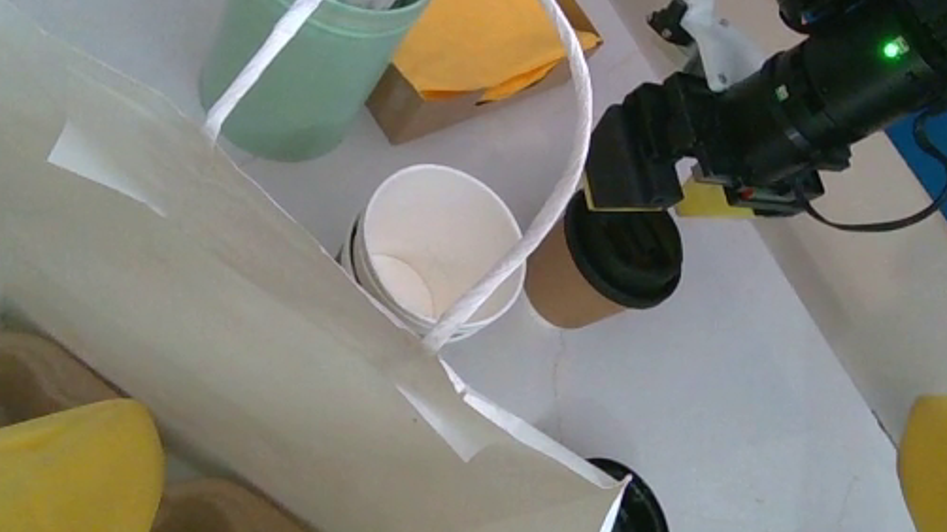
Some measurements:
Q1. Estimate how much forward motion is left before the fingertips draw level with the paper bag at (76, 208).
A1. The paper bag at (76, 208): 13.9 cm.

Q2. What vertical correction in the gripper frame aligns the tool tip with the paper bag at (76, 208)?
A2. It's 4.6 cm down in the gripper's frame.

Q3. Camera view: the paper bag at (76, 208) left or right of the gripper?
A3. Pretty sure it's left.

